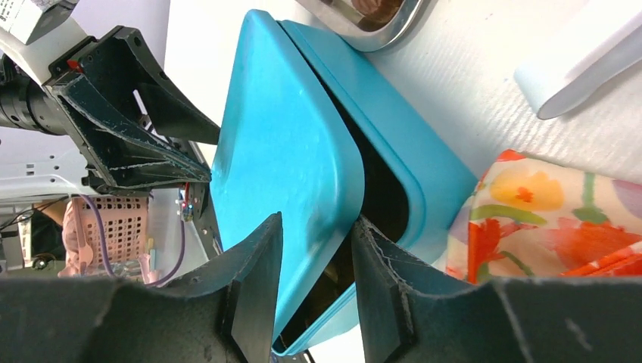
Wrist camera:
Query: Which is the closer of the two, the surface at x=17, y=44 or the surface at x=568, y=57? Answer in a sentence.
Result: From the camera's viewpoint, the closer of the surface at x=17, y=44 and the surface at x=568, y=57 is the surface at x=568, y=57.
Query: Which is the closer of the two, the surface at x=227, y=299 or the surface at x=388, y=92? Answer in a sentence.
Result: From the camera's viewpoint, the closer of the surface at x=227, y=299 and the surface at x=388, y=92 is the surface at x=227, y=299.
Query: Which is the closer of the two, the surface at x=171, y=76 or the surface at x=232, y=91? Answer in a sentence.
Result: From the camera's viewpoint, the closer of the surface at x=171, y=76 and the surface at x=232, y=91 is the surface at x=232, y=91.
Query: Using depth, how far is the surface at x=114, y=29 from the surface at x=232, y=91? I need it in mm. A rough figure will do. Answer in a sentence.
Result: distance from the surface at x=114, y=29 to the surface at x=232, y=91 is roughly 107 mm
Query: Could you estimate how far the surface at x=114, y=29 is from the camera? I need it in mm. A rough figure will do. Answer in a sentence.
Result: From the look of it, the surface at x=114, y=29 is 256 mm from the camera.
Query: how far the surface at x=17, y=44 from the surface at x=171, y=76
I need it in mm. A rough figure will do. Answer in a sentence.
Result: A straight line from the surface at x=17, y=44 to the surface at x=171, y=76 would be 505 mm long.
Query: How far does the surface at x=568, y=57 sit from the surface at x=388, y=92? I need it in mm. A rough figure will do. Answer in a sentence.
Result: The distance separating the surface at x=388, y=92 and the surface at x=568, y=57 is roughly 97 mm.
